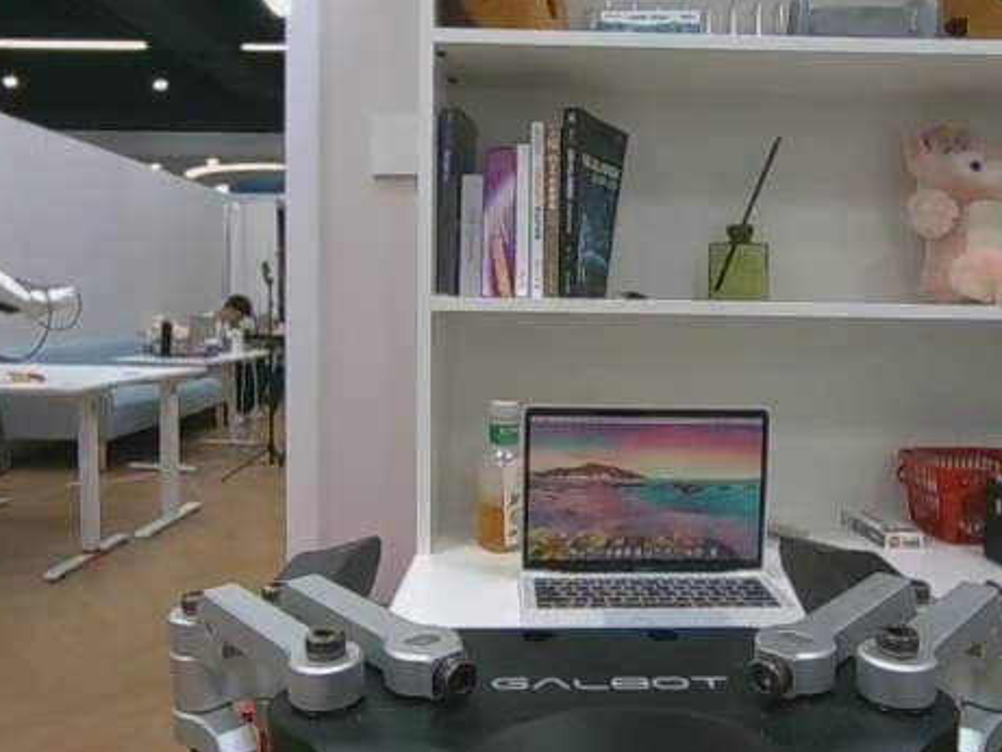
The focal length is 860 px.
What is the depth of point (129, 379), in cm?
359.7
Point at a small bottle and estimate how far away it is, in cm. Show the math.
Position in the image: (498, 492)
Edge pixels: (499, 400), (499, 550)
Span in the image = 550 - 400 = 150 px
Physical span: about 20.3 cm
Distance = focal length * physical span / span in the image = 860 * 20.3 / 150 = 116.4 cm
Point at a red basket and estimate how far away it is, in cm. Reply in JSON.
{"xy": [948, 481], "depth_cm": 121.6}
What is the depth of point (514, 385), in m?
1.377
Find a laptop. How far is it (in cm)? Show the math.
Position in the image: (644, 535)
Edge pixels: (527, 516), (764, 519)
Span in the image = sqrt((764 - 527)^2 + (519 - 516)^2) = 237 px
Physical span: about 29.2 cm
Distance = focal length * physical span / span in the image = 860 * 29.2 / 237 = 106.0 cm
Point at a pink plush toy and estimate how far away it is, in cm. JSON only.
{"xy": [972, 224], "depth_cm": 122.5}
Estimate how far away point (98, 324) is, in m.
5.868
